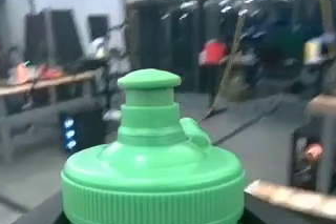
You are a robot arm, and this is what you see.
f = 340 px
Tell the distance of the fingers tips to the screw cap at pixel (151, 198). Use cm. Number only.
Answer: 3.8
